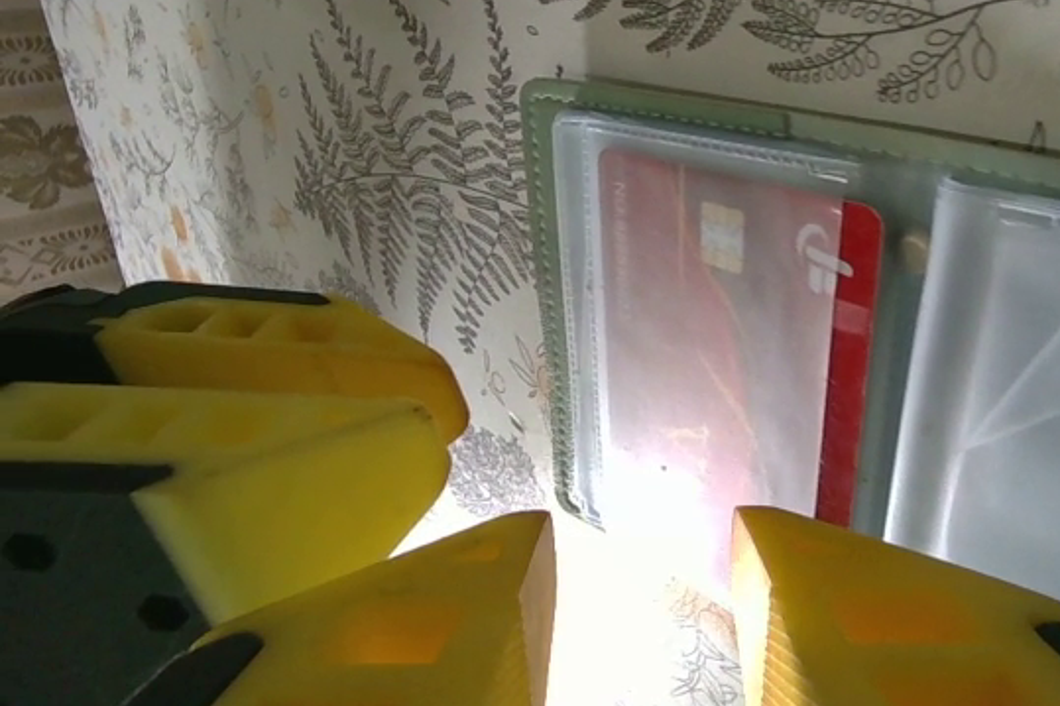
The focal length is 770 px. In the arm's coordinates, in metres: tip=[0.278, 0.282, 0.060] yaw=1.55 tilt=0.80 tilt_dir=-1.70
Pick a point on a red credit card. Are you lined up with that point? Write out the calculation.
Red credit card: pixel (726, 335)
Spot straight below the gripper: (825, 414)
Gap right in the picture ≈ -0.019 m
Gap up in the picture ≈ 0.008 m
Picture right, in the arm's axes = (cos(yaw), sin(yaw)) = (cos(1.55), sin(1.55)) = (0.021, 1.000)
Picture up, in the arm's axes = (-sin(yaw), cos(yaw)) = (-1.000, 0.021)
Move = gap right * picture right + gap up * picture up = -0.019 * (0.021, 1.000) + 0.008 * (-1.000, 0.021) = (-0.008, -0.019) m
Target = tip + move = (0.278, 0.282) + (-0.008, -0.019) = (0.270, 0.263) m
Length of the move = sqrt((-0.008)^2 + (-0.019)^2) = 0.021 m
Lined up (within 0.02 m)? 0.021 >= 0.02, so no
